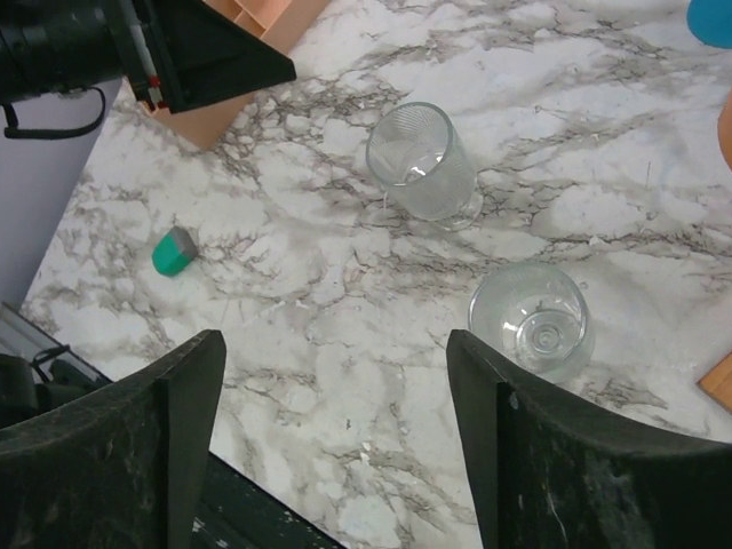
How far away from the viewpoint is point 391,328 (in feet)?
1.483

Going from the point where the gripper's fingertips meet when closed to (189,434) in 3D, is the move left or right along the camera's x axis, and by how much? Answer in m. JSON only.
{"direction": "left", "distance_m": 0.033}

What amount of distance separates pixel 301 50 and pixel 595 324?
0.459 metres

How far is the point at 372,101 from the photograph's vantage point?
53.2cm

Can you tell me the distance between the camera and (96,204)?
0.713 meters

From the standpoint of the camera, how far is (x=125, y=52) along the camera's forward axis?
0.261m

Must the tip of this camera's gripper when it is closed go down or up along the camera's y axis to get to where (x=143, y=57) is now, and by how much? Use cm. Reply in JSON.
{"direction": "up", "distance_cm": 13.8}

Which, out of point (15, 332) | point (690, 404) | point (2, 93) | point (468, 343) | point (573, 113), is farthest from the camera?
point (15, 332)

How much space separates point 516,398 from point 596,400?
1.030ft

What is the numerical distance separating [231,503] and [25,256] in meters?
0.551

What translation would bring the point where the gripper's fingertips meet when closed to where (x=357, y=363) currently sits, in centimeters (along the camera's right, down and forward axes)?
(0.0, 6.2, 30.9)

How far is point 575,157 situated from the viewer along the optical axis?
1.370 feet

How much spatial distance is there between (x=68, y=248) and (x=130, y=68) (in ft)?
1.811

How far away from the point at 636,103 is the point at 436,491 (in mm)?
354

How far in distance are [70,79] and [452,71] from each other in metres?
0.351

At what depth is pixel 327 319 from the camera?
48.5 cm

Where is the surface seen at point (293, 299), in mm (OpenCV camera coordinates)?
(-75, 25, 510)

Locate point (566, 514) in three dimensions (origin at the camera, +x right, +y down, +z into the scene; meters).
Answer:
(0.028, 0.033, 0.069)

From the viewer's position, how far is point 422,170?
0.384m

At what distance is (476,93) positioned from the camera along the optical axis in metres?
0.477

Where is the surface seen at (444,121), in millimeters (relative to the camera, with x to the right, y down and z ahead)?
(55, -108, 352)

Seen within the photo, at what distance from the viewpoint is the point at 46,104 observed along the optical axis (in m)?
0.723

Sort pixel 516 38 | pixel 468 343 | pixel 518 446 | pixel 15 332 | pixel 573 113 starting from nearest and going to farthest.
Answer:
1. pixel 518 446
2. pixel 468 343
3. pixel 573 113
4. pixel 516 38
5. pixel 15 332

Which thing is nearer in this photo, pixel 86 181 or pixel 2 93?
pixel 2 93

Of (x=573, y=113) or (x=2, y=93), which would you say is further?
(x=573, y=113)

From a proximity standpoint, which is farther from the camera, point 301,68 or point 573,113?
point 301,68

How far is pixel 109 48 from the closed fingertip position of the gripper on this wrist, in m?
0.221
